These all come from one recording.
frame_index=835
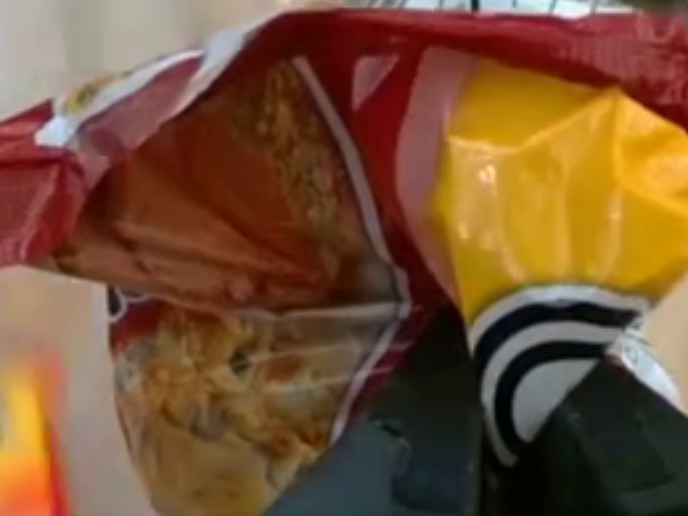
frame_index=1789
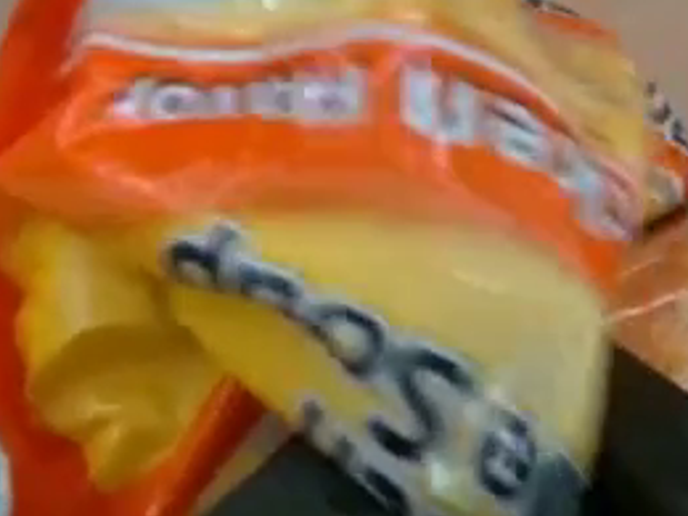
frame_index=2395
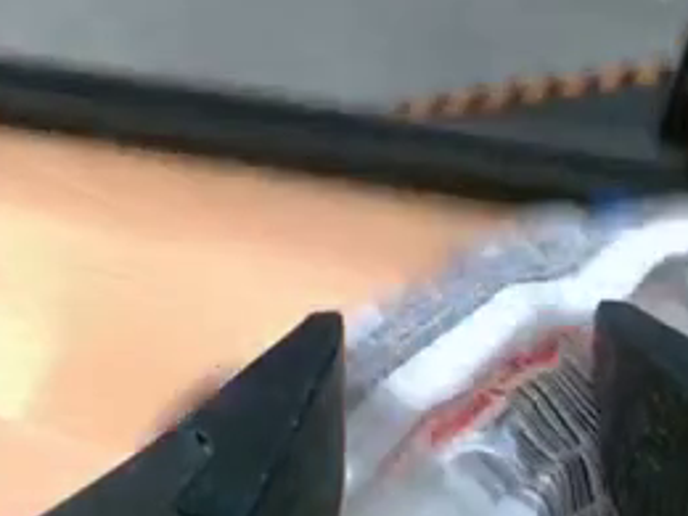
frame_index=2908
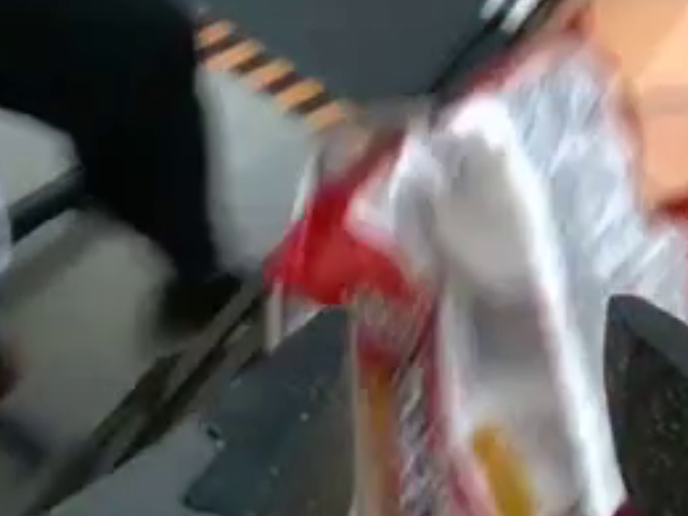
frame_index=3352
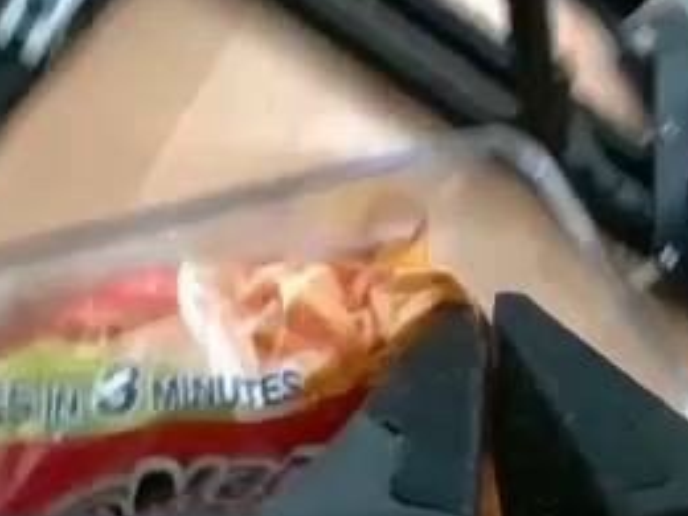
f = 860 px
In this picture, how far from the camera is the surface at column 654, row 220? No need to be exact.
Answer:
45 cm
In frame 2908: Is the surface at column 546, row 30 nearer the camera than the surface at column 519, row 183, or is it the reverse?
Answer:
the surface at column 519, row 183
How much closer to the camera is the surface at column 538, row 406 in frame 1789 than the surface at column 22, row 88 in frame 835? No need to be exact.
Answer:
29 cm
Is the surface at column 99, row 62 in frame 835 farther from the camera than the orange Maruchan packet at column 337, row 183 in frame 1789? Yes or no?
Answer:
yes
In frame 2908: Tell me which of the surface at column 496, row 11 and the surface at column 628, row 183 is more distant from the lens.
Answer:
the surface at column 496, row 11
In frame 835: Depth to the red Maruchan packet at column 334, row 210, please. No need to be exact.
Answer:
11 cm
